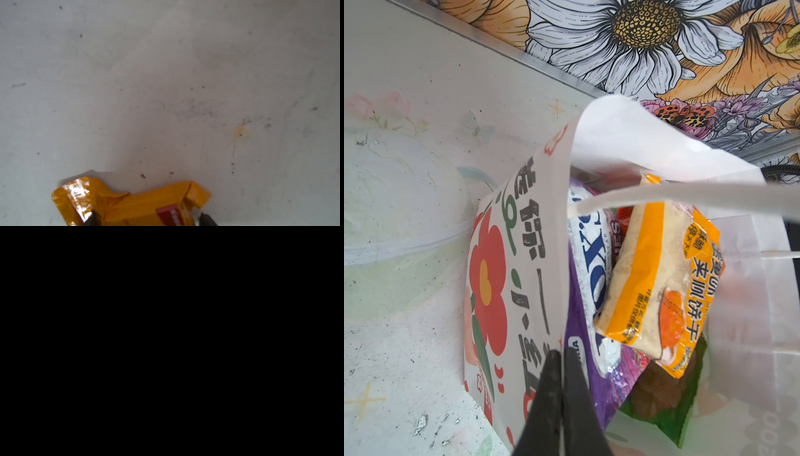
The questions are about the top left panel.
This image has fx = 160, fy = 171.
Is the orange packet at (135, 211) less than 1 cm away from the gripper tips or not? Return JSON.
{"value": false}
